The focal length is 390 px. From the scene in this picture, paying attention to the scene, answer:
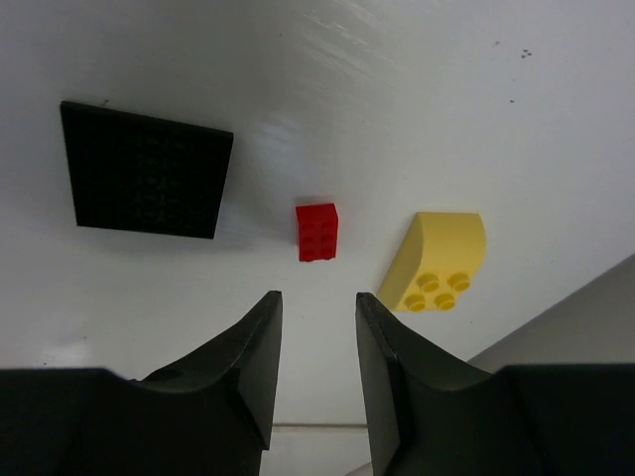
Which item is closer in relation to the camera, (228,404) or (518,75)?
(228,404)

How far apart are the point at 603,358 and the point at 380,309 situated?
10.75 inches

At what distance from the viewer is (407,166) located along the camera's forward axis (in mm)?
148

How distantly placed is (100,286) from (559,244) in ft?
0.74

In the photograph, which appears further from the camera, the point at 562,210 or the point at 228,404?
the point at 562,210

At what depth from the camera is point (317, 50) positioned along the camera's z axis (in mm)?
110

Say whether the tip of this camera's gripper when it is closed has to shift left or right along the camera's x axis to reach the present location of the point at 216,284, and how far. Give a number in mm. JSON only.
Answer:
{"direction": "left", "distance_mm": 47}

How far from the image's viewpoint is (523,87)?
0.13m

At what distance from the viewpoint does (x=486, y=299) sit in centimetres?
23.8

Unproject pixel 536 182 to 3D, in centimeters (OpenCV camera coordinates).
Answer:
(9.1, -2.6, 16.7)

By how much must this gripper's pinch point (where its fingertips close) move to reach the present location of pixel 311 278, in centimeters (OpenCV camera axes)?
(-0.4, -0.4, 4.2)

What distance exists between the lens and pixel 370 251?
7.22 inches

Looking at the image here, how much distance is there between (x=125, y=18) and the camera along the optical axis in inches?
3.79

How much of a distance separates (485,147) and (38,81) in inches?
5.70

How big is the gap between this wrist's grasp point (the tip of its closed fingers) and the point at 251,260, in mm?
41

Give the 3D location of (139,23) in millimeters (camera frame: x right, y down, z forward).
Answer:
(-47, -56, 98)

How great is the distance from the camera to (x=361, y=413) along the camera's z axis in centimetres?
36.1

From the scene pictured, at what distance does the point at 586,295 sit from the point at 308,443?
0.28m

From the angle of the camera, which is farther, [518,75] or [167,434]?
[518,75]

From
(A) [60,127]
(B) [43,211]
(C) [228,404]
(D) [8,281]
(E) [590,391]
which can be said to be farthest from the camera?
(D) [8,281]

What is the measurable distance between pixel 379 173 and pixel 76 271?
5.10 inches

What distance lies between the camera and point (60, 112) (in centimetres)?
11.1

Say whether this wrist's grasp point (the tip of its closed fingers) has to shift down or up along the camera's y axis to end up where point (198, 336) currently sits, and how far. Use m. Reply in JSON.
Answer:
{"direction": "down", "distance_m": 0.030}

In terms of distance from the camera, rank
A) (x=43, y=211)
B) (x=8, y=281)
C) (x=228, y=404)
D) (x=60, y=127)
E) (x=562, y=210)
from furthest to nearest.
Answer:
1. (x=562, y=210)
2. (x=8, y=281)
3. (x=43, y=211)
4. (x=60, y=127)
5. (x=228, y=404)

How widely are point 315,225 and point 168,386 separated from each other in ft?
0.32

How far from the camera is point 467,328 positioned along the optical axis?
265 mm

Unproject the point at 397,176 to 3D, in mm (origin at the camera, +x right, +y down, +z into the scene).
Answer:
(28, -26, 151)
